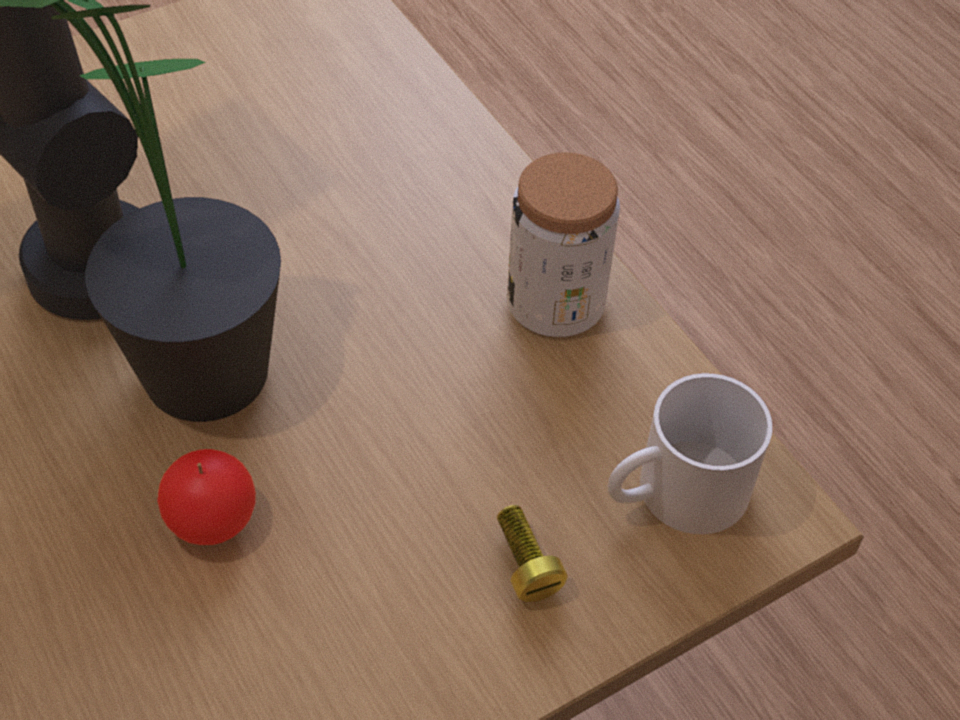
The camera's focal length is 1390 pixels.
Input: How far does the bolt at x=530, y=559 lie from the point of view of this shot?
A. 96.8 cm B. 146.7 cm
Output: A. 96.8 cm
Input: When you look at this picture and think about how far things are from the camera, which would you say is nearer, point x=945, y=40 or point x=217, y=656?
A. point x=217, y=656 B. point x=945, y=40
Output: A. point x=217, y=656
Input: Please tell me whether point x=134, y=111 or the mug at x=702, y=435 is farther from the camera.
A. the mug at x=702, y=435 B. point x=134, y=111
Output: A. the mug at x=702, y=435
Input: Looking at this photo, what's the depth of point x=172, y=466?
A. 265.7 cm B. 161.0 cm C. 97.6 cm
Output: C. 97.6 cm
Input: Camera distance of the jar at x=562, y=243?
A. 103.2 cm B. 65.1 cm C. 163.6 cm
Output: A. 103.2 cm
